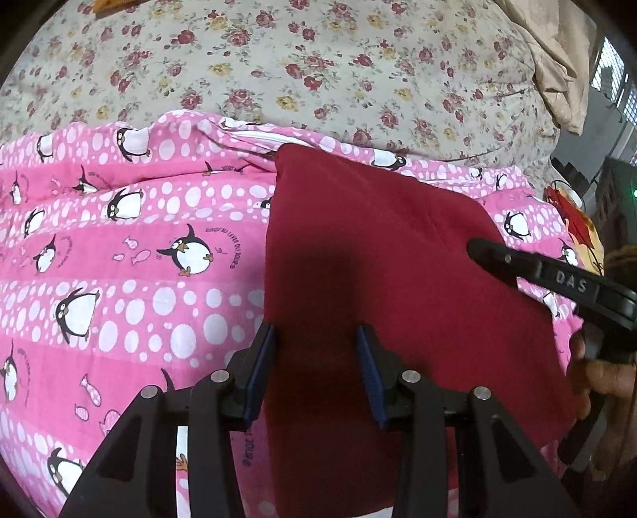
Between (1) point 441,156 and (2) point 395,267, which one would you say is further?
(1) point 441,156

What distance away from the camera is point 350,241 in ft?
0.476

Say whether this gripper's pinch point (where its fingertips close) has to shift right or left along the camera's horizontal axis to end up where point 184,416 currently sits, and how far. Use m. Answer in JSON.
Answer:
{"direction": "left", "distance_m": 0.043}

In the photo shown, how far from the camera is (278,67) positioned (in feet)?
0.746

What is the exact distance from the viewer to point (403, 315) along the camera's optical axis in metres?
0.129

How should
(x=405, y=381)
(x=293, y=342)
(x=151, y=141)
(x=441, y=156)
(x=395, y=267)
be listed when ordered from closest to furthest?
(x=405, y=381)
(x=293, y=342)
(x=395, y=267)
(x=151, y=141)
(x=441, y=156)

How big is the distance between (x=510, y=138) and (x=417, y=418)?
53.7 centimetres

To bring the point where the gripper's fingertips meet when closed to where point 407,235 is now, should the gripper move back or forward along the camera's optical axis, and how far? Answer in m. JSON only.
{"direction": "forward", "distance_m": 0.025}

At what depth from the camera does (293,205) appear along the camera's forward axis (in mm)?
156

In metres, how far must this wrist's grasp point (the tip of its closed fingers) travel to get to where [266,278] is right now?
0.041

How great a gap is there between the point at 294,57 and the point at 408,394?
14.08 inches

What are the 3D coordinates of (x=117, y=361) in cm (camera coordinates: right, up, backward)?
(-12.9, -6.0, -10.9)

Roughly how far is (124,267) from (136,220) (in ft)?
0.226

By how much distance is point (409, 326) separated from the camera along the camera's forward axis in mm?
126

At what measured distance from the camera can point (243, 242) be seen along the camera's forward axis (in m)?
0.198

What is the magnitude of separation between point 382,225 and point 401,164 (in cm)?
18.5

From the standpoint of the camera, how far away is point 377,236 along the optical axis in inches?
5.90

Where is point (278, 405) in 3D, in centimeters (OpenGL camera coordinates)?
(-1.9, -6.5, -10.2)

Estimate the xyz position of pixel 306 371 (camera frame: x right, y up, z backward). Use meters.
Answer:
(-0.006, -0.050, -0.109)

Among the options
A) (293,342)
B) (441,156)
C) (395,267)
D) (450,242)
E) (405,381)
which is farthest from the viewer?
(441,156)

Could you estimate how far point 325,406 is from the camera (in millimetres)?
104

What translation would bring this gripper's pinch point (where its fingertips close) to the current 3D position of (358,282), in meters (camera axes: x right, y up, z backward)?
(0.022, 0.026, -0.003)

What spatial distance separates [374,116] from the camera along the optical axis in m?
0.272

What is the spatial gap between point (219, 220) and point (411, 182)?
178 millimetres

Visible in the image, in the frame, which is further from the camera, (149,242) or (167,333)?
(149,242)

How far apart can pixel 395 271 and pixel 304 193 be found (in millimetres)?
78

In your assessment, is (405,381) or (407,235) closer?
(405,381)
